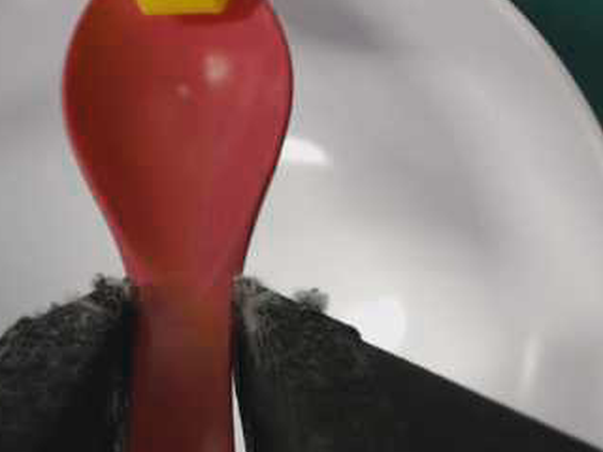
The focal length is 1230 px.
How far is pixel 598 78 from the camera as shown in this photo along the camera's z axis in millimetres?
266

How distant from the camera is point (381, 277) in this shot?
0.820 ft

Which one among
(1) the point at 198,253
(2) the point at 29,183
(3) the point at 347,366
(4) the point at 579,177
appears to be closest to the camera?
(3) the point at 347,366

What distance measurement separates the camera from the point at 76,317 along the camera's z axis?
126 mm

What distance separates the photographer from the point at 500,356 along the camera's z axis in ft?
0.75

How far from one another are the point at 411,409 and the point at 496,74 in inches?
4.77

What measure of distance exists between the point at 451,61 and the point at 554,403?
0.06m

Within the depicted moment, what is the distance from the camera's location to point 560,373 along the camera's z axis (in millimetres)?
211

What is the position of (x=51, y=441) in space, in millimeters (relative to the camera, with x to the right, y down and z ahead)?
(-19, 16, 92)

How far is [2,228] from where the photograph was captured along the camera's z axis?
0.25m

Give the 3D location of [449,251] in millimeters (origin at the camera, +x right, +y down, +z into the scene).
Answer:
(29, 5, 240)

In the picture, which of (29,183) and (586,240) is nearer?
(586,240)

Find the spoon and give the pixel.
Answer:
[178, 144]

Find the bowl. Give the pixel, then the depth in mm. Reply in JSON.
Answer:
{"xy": [458, 181], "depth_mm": 232}

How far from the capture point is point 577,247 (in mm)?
207

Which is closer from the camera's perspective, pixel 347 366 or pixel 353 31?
pixel 347 366

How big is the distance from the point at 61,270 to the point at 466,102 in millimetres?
93

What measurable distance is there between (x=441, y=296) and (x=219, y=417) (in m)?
0.11

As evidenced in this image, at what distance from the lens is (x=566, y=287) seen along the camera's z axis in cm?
21.1
